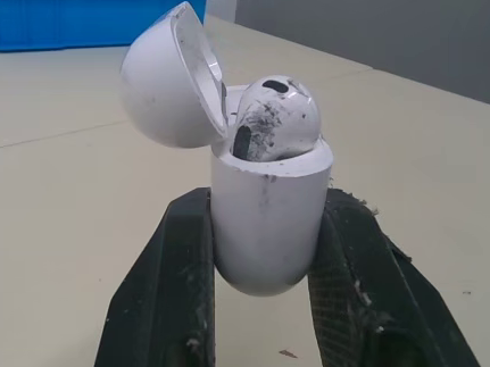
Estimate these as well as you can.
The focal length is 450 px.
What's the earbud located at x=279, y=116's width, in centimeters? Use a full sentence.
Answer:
The real width of the earbud located at x=279, y=116 is roughly 1.4 centimeters.
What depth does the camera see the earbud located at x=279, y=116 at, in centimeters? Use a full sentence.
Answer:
The earbud located at x=279, y=116 is at a depth of 7.1 centimeters.
